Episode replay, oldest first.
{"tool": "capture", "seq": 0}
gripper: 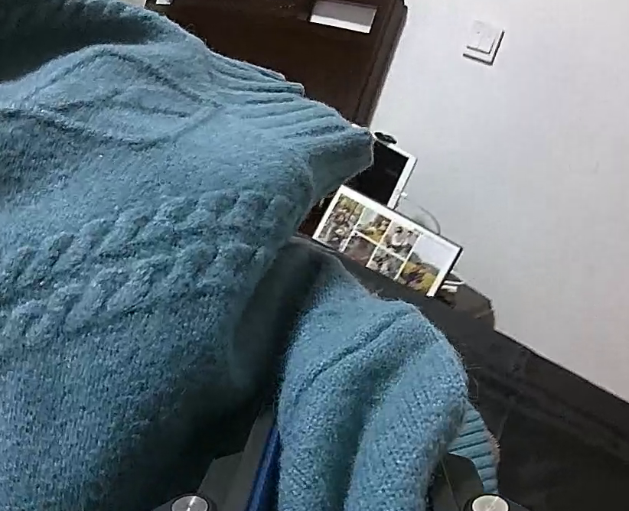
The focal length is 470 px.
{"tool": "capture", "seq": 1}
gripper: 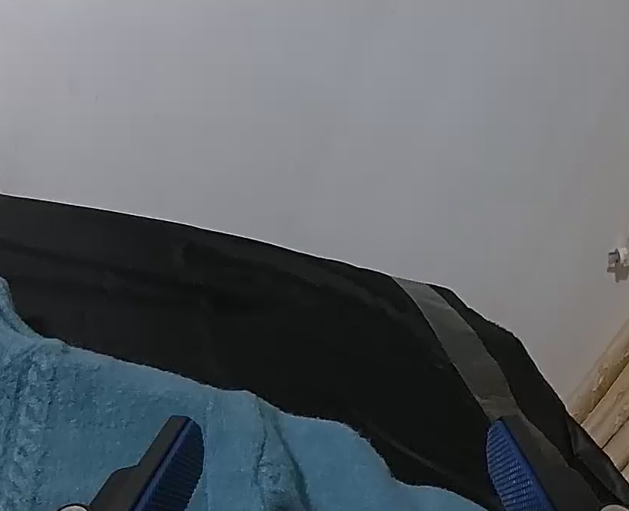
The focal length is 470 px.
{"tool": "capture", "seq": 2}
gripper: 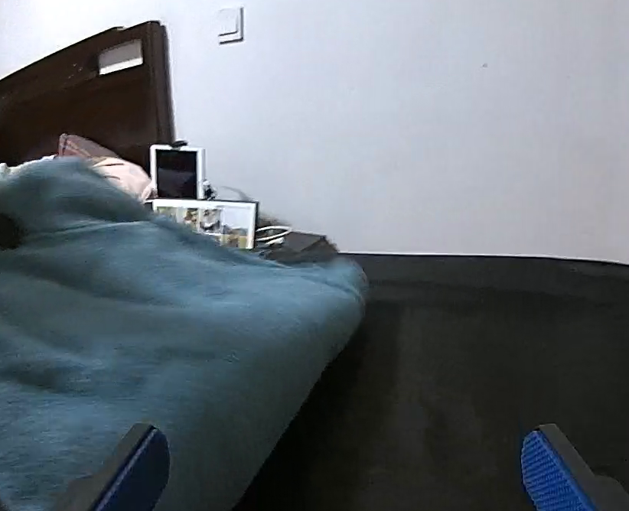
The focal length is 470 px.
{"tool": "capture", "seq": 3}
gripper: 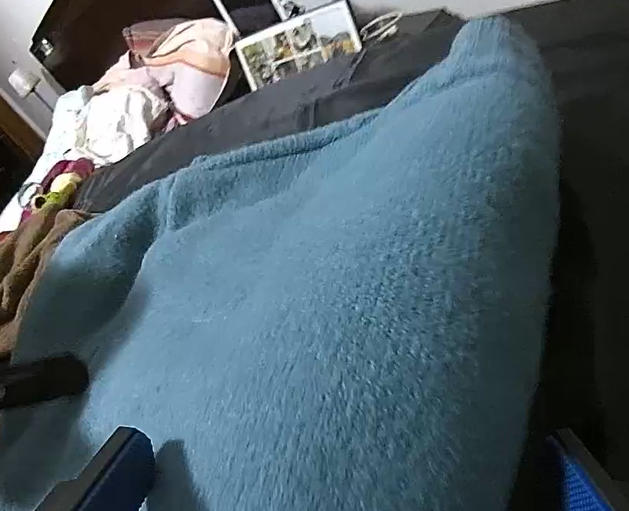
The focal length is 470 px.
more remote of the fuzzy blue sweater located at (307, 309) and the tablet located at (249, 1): the tablet
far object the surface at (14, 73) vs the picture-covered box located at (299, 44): the surface at (14, 73)
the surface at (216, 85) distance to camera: 105 cm
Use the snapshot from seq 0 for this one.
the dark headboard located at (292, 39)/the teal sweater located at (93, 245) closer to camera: the teal sweater
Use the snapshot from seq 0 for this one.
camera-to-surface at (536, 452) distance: 31 cm
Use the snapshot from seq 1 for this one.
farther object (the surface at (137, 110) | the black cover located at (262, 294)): the surface at (137, 110)
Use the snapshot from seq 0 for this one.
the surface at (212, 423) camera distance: 10 cm
